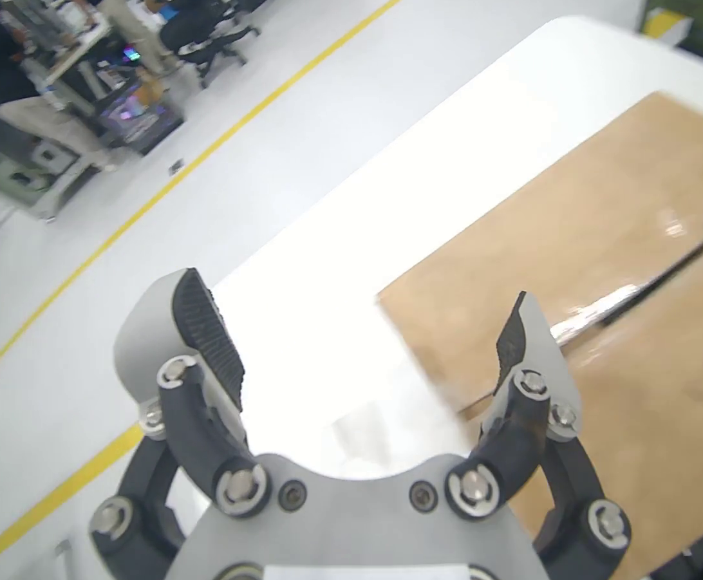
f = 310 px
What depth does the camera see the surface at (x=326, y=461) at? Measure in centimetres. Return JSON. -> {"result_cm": 40.5}
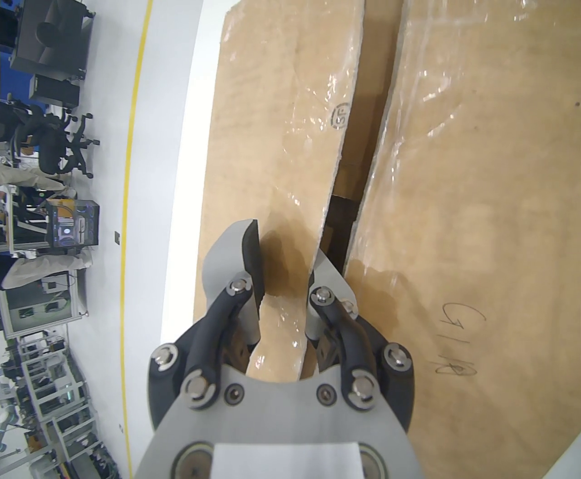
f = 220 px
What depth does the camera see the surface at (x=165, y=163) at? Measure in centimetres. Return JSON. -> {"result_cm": 154.9}
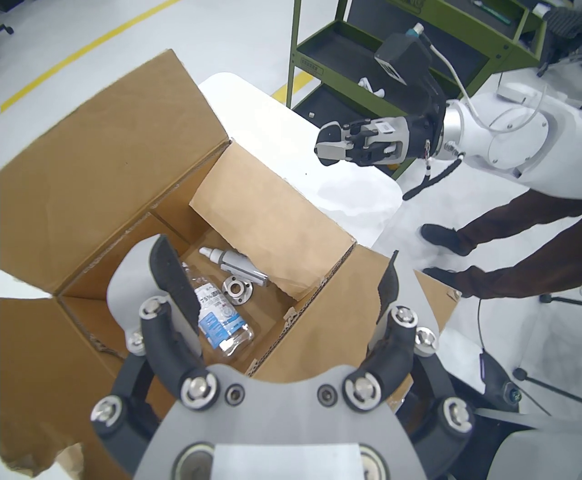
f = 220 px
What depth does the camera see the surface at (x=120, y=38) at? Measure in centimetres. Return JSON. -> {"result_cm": 152.3}
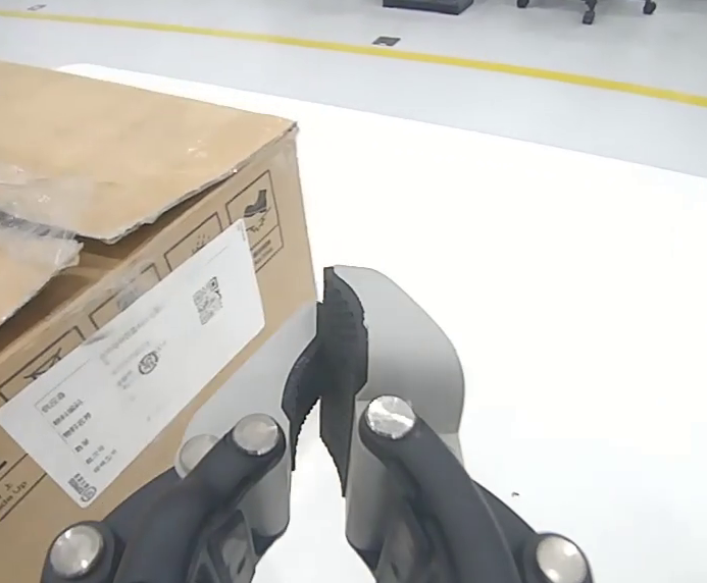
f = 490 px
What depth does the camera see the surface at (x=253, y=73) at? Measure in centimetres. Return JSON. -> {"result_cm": 225.6}
